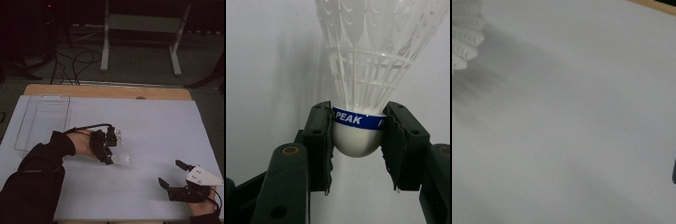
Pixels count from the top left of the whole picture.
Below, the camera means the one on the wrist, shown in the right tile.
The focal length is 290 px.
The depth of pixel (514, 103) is 0.236m.
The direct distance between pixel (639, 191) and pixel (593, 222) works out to 0.039m.
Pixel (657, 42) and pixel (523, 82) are 0.176m apart.
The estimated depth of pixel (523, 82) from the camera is 0.261m.
